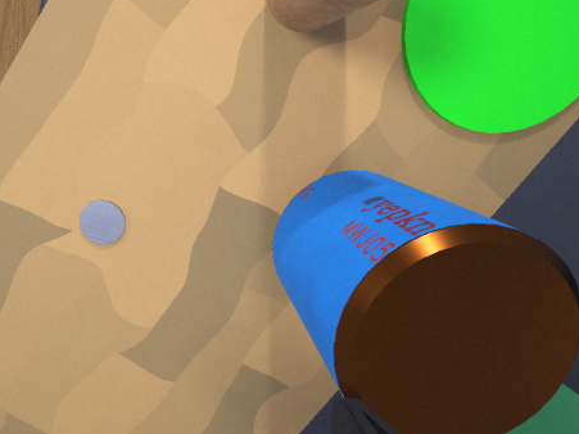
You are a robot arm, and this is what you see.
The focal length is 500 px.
how far the coin at (x=102, y=222) from the coaster at (x=511, y=28)
I need it in cm. Use a full sentence. The segment joining the coin at (x=102, y=222) and the coaster at (x=511, y=28) has a length of 20.2cm.
More than 20cm between the camera and the block at (x=565, y=433)? yes
please estimate depth for the can at (x=428, y=307)
I need it in cm. Use a full sentence. The distance from the camera to the can at (x=428, y=307) is 14.9cm.
What is the depth value of the coin at (x=102, y=222)? I need it in cm. Use a full sentence. The camera sees the coin at (x=102, y=222) at a depth of 22.8cm.
How far away does the spot at pixel (x=519, y=321) sit from the point where this was shot? I need it in cm. Use a full sentence. In camera coordinates, the spot at pixel (x=519, y=321) has a depth of 15.6cm.
Quick one: depth of the coaster at (x=511, y=28)? I need it in cm. Use a full sentence. In camera coordinates, the coaster at (x=511, y=28) has a depth of 24.7cm.
need distance the can at (x=428, y=307) to the block at (x=565, y=433)
I need it in cm. Use a full sentence. The direct distance between the can at (x=428, y=307) and the block at (x=565, y=433) works out to 18.9cm.
